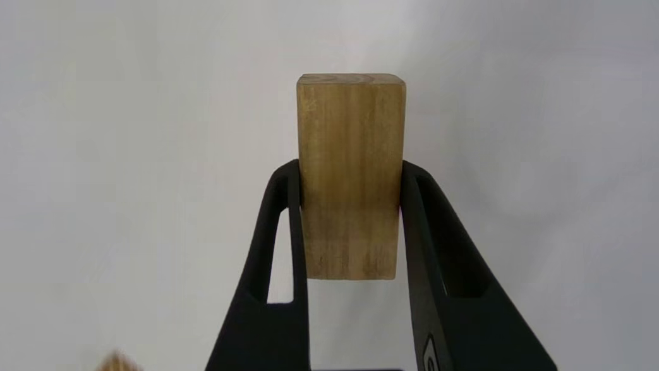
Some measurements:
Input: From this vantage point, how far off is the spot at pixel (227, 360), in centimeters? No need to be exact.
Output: 7 centimeters
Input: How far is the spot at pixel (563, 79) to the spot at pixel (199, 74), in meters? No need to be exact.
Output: 0.17 meters
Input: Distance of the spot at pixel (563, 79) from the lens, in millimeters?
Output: 184 millimeters
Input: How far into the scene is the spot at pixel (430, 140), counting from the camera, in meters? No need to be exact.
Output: 0.20 meters
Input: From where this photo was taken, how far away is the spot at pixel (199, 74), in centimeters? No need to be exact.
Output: 21 centimeters
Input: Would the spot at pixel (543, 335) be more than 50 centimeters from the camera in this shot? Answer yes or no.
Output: no
